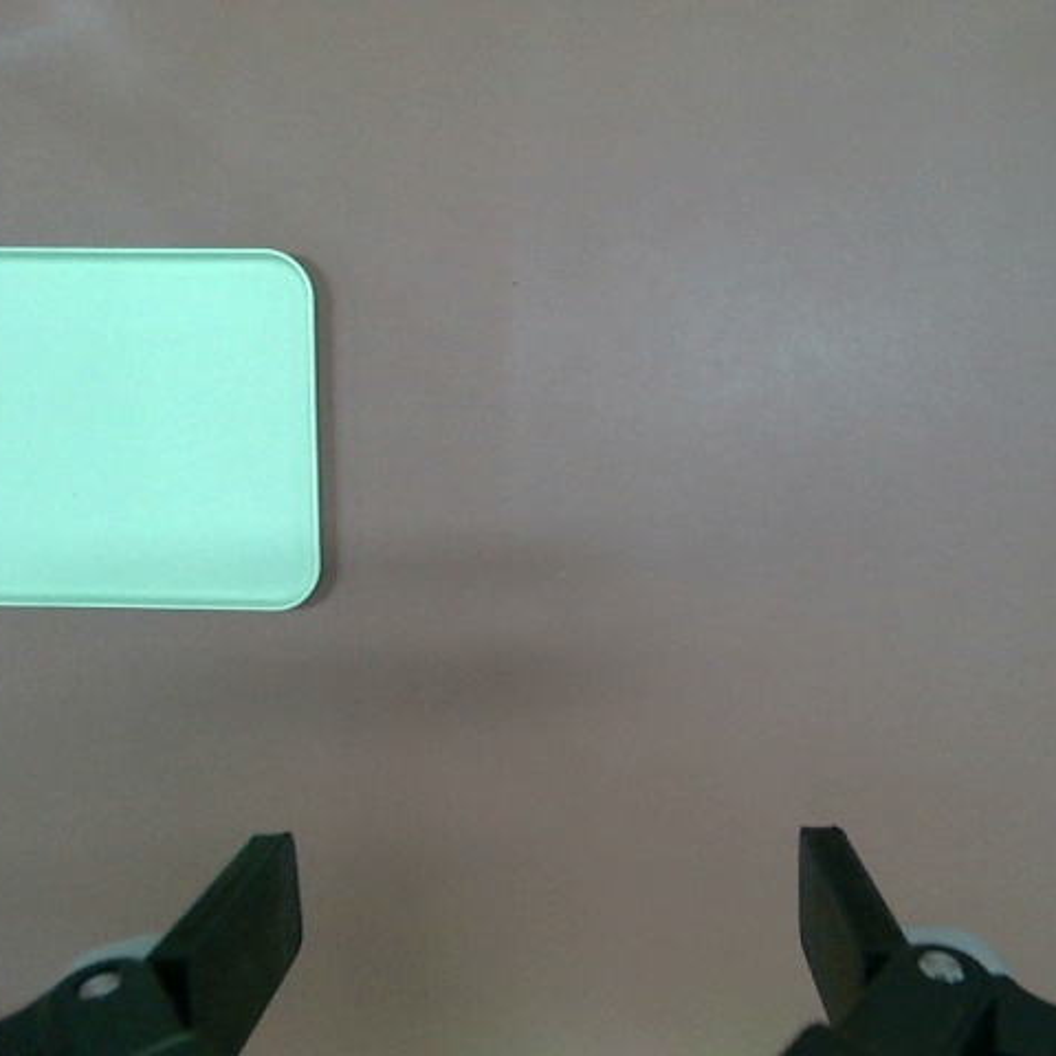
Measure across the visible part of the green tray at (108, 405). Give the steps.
Actual span: about 26.5 cm
Edge pixels: (107, 251), (107, 606)
Span in the image = 606 - 251 = 355 px
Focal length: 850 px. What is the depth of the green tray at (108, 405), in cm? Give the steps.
Depth = focal length * actual span / span in the image = 850 * 26.5 / 355 = 63.5 cm
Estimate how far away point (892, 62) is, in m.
0.592
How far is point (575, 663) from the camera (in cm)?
65.0
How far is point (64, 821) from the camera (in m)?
0.676
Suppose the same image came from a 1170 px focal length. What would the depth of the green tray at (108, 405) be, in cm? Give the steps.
Depth = focal length * actual span / span in the image = 1170 * 26.5 / 355 = 87.3 cm
